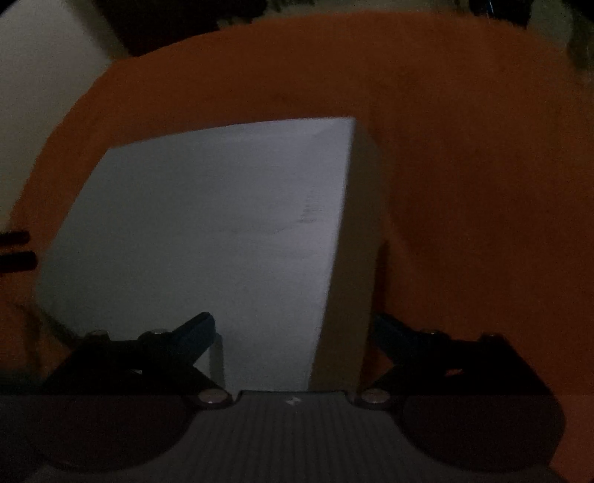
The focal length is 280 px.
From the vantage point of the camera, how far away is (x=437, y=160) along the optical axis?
0.320 m

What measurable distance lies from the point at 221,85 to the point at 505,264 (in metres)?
0.613

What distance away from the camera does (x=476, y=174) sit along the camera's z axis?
0.987ft

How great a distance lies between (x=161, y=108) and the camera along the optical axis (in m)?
0.528

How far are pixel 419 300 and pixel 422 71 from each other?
1.401ft

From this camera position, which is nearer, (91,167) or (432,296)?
(432,296)

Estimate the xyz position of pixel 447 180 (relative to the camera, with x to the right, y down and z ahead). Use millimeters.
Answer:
(182, -94, 306)

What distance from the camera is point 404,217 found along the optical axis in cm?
30.0

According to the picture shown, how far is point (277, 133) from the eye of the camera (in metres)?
0.210

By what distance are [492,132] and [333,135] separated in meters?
0.313

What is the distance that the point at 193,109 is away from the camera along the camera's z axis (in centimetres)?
48.8

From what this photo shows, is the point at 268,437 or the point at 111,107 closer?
the point at 268,437

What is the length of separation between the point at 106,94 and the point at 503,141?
4.098 feet

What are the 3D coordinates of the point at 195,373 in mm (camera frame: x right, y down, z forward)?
(-30, 32, 66)

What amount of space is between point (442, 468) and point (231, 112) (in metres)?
0.534

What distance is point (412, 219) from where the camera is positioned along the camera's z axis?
0.974ft

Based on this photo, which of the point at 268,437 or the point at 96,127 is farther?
the point at 96,127

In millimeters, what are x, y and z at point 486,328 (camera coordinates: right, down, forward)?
(190, 76, 233)

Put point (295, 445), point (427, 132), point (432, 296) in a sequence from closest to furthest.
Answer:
point (295, 445)
point (432, 296)
point (427, 132)

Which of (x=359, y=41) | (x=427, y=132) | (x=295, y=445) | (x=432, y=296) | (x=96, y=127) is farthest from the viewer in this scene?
(x=96, y=127)

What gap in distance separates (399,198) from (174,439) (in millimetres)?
320

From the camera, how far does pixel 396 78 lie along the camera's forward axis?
1.315ft

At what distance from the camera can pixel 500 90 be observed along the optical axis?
0.351 meters
